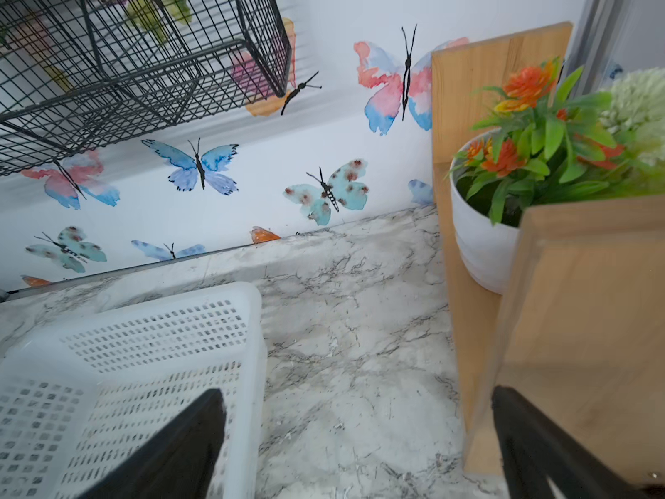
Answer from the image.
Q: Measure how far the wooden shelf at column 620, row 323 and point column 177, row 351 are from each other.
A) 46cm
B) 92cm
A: A
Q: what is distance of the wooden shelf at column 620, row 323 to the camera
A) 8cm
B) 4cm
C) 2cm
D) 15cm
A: A
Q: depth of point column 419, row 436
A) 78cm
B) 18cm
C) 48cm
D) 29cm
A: D
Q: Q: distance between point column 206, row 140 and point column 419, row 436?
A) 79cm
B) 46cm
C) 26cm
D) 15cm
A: B
